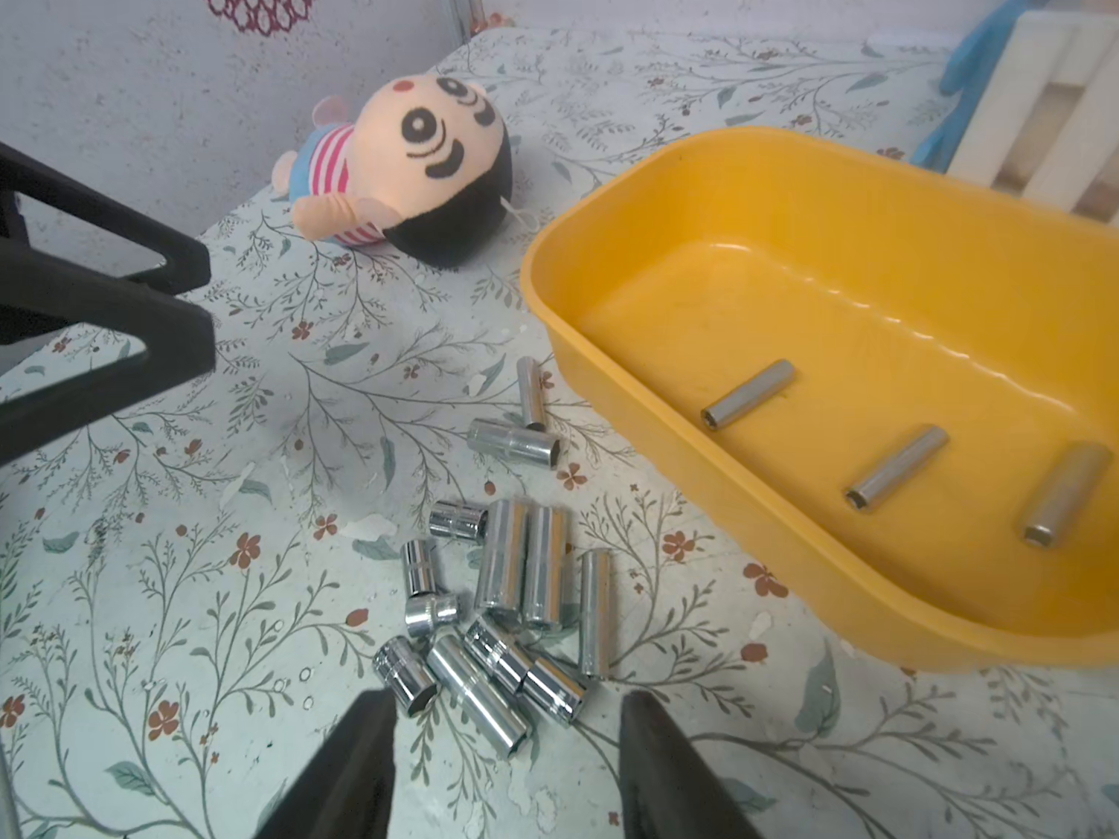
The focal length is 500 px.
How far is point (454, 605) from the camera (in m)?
0.219
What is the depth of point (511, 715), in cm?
19.1
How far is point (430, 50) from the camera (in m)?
0.699
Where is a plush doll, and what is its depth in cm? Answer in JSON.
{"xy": [402, 178], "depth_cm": 30.6}
